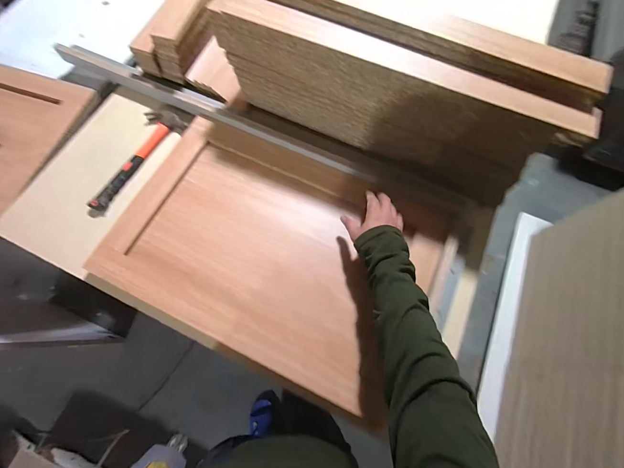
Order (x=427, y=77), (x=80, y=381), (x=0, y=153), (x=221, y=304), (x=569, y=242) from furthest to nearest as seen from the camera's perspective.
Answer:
(x=80, y=381)
(x=569, y=242)
(x=0, y=153)
(x=221, y=304)
(x=427, y=77)

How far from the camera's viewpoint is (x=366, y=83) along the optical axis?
0.481 metres

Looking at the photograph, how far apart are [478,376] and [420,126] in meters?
1.170

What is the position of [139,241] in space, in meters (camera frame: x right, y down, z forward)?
(-0.328, 0.014, 0.558)

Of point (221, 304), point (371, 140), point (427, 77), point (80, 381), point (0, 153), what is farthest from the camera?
point (80, 381)

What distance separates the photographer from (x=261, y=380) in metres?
1.227

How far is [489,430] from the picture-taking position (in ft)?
3.555

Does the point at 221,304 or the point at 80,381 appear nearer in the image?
the point at 221,304

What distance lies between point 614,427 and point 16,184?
146.8cm

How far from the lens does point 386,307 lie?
0.392 m

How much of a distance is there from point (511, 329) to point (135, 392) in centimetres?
152.0

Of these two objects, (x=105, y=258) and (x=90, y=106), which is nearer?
(x=105, y=258)

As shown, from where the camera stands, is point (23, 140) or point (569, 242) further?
point (569, 242)

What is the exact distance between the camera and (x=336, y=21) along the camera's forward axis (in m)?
0.459

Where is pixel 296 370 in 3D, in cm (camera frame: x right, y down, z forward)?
(-2.6, 23.0, 49.4)

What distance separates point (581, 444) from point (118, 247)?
47.55 inches

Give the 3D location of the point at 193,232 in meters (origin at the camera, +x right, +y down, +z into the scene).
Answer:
(-0.231, -0.002, 0.570)

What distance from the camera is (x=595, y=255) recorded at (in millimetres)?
912

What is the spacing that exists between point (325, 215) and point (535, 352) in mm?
971

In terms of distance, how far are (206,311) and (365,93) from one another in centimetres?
47.0

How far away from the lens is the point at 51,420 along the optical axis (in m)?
1.076

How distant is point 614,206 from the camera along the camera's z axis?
35.20 inches

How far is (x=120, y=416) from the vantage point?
1.139m
